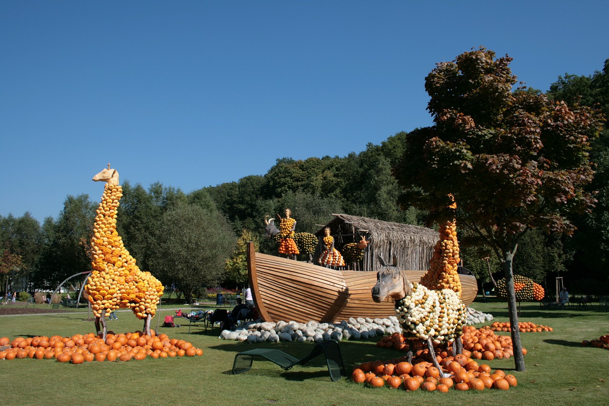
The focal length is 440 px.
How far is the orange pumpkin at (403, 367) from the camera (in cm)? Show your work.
Edge pixels: (394, 367), (412, 367)
True size ~ 29.0 cm
Size in the image = 412 - 394 = 18 px
Distance = focal length * true size / size in the image = 440 * 29.0 / 18 = 708.9 cm
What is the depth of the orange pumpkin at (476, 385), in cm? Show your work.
Edge pixels: (467, 383), (485, 386)
True size ~ 28.1 cm
Size in the image = sqrt((485 - 467)**2 + (386 - 383)**2) = 18 px
Distance = focal length * true size / size in the image = 440 * 28.1 / 18 = 686.9 cm
